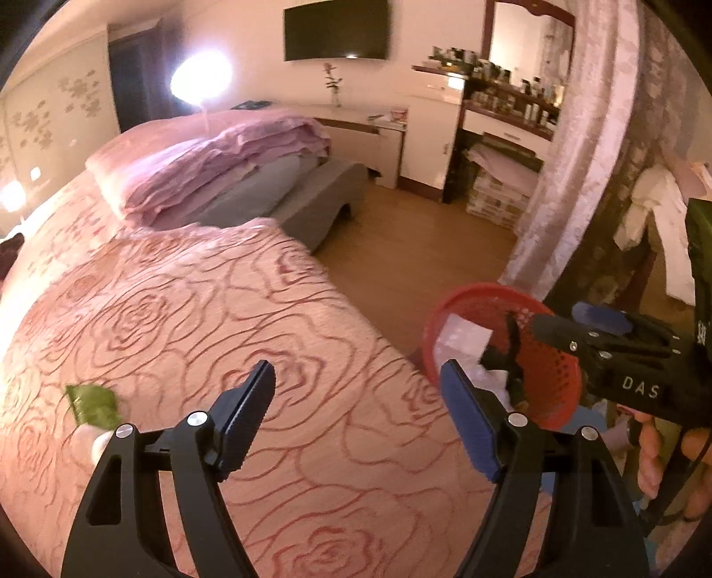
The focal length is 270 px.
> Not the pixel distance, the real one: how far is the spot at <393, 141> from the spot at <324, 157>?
about 519 mm
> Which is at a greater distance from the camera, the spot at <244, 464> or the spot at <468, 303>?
the spot at <468, 303>
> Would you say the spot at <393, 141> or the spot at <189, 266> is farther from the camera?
the spot at <393, 141>
